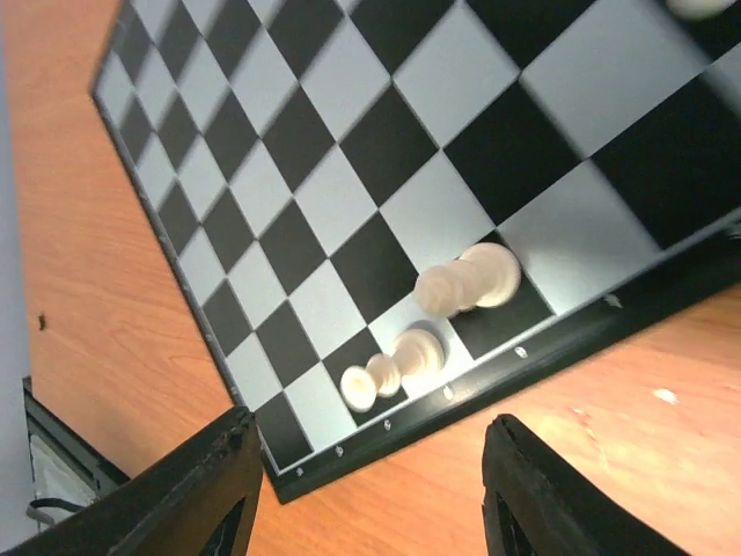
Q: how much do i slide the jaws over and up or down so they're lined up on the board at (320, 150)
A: left: 2.3 cm and up: 3.4 cm
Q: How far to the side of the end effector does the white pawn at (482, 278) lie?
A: right: 2.8 cm
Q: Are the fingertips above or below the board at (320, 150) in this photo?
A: below
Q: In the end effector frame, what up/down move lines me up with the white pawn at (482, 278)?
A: up: 1.7 cm
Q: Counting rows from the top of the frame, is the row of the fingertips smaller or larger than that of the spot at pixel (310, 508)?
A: smaller
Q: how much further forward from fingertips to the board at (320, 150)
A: approximately 11.1 cm
